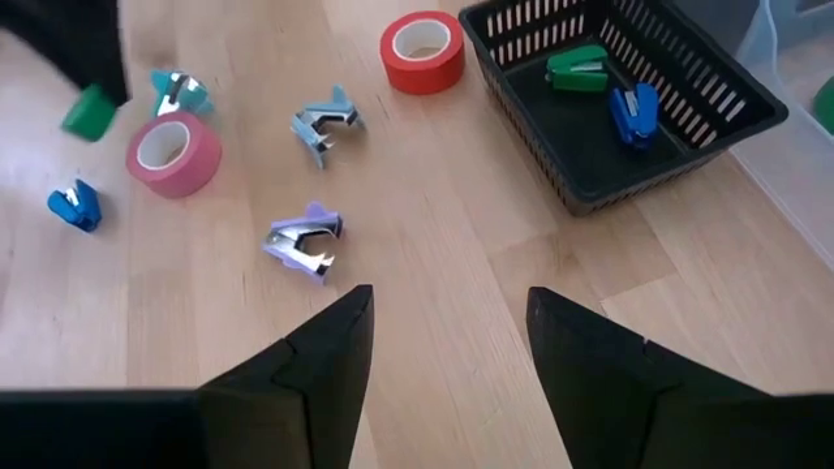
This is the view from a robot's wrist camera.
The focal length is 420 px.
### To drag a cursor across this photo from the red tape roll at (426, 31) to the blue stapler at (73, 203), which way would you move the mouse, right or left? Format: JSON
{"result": "left"}

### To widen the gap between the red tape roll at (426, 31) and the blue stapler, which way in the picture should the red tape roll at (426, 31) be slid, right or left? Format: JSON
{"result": "right"}

